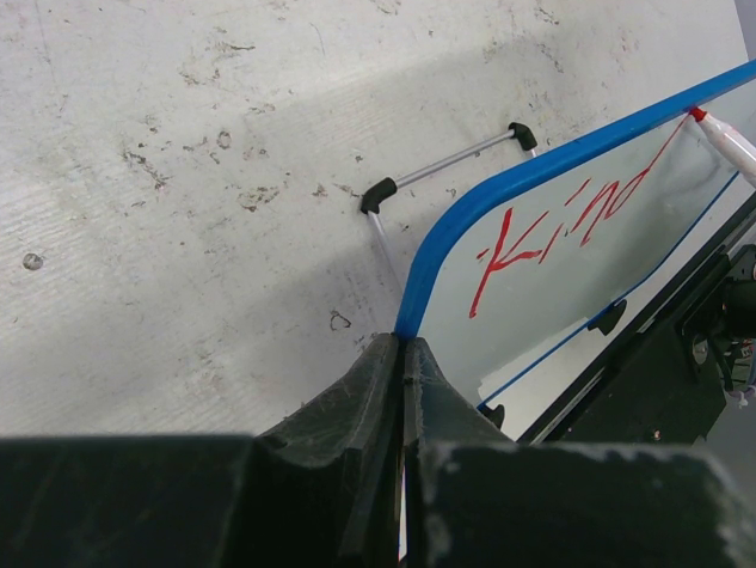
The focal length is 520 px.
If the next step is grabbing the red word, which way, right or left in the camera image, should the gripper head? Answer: right
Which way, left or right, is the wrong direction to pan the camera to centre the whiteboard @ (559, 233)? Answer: left
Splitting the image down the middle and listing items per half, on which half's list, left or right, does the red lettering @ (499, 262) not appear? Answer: left
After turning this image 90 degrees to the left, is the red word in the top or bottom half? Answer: top
